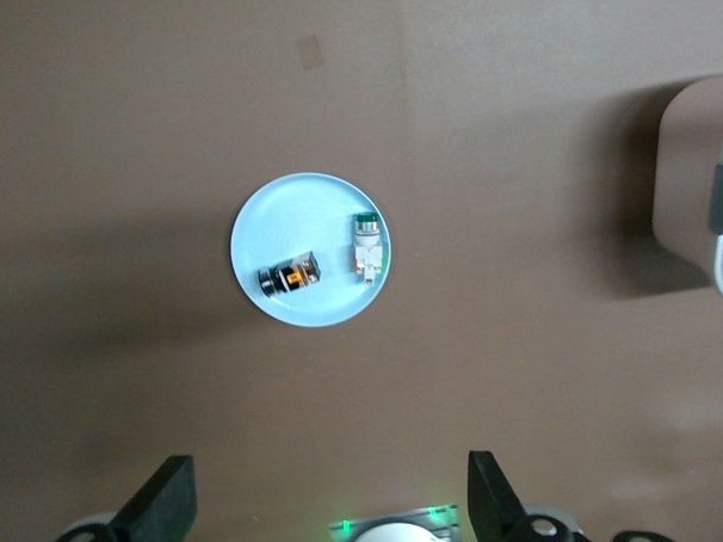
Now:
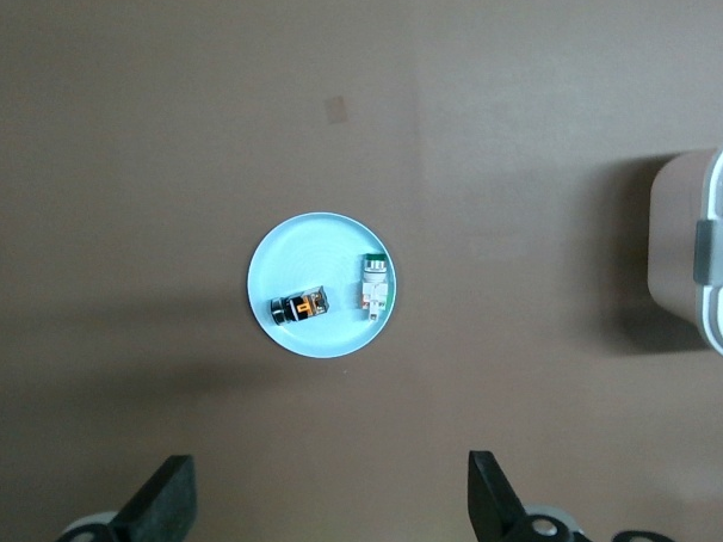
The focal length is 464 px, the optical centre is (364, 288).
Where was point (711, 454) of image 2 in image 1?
[706, 384]
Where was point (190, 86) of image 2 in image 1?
[137, 34]
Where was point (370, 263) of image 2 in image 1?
[361, 225]
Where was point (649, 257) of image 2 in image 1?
[655, 196]
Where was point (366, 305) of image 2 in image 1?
[361, 269]
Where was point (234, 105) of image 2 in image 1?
[192, 54]
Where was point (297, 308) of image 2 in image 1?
[287, 279]
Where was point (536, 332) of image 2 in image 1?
[537, 281]
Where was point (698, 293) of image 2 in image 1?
[712, 241]
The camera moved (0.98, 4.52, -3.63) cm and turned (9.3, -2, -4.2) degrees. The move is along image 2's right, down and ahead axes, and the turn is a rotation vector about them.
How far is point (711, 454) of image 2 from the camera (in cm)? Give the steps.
Same point in image 1: (706, 384)
Lens distortion: small
Without the rotation = (706, 384) rotated by (-9.3, 2, 4.2) degrees = (740, 498)
Parallax in y = 498 - 454 = 44 px
Pixels from centre = 498 - 288 = 210 px
Depth = (focal length * move down - pixels from centre * move ahead) / parallax = (464 * 4.52 - 210 * (-3.63)) / 44 = (2097.28 - (-762.3)) / 44 = 2859.58 / 44 = 65.0 cm
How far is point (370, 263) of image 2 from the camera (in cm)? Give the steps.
Same point in image 1: (361, 225)
Lens distortion: small
Without the rotation = (361, 225) rotated by (-9.3, 2, 4.2) degrees = (379, 301)
Parallax in y = 301 - 263 = 38 px
Pixels from centre = 301 - 288 = 13 px
Depth = (focal length * move down - pixels from centre * move ahead) / parallax = (464 * 4.52 - 13 * (-3.63)) / 38 = (2097.28 - (-47.19)) / 38 = 2144.47 / 38 = 56.4 cm
